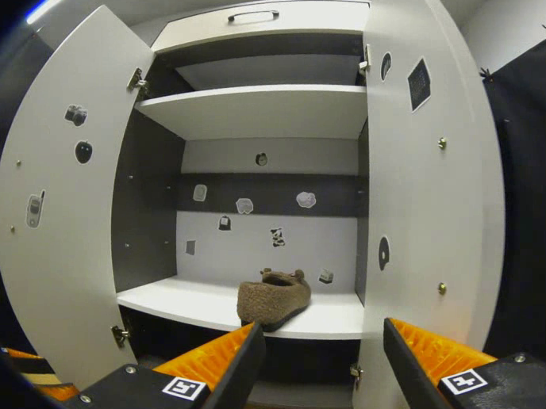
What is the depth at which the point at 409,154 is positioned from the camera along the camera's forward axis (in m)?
0.177

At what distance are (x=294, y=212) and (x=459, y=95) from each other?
1.747 ft

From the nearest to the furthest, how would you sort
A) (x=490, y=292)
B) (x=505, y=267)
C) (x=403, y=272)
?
1. (x=490, y=292)
2. (x=403, y=272)
3. (x=505, y=267)

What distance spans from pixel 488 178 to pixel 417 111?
10.1 cm

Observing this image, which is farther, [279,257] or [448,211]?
[279,257]

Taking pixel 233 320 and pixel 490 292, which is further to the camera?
pixel 233 320

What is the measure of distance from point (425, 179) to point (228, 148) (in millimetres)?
574

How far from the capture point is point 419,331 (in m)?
0.105

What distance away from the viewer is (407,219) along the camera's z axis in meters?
0.180

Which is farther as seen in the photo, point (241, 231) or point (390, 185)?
point (241, 231)

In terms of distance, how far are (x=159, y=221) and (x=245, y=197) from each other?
0.231m

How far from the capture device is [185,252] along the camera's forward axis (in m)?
0.654

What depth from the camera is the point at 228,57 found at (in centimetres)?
46.5

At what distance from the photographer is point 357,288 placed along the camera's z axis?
1.736 ft

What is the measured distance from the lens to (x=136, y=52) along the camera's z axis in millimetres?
362

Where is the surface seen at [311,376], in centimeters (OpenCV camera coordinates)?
(6.0, 41.0, 41.5)

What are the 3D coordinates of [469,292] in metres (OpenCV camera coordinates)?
(0.091, 0.049, 0.087)

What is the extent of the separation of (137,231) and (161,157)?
0.671ft

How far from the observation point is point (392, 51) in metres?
0.202

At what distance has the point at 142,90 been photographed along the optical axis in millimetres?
426

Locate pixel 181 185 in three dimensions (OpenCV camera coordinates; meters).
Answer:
(-0.255, -0.057, 0.668)

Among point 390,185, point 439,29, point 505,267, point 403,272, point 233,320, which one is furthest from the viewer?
point 505,267

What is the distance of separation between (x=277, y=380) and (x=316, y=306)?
0.674ft
